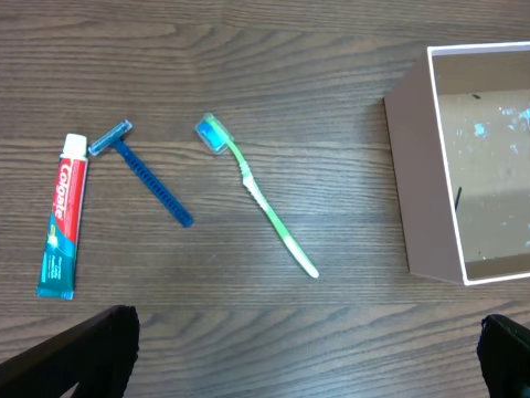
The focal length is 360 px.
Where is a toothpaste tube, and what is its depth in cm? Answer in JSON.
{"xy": [56, 278], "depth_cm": 30.9}
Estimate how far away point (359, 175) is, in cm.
36.7
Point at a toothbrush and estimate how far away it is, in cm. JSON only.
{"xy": [211, 131], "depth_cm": 34.1}
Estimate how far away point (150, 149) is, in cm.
34.4
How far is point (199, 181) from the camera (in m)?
0.35
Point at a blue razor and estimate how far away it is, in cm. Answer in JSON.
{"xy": [110, 139], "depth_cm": 32.5}
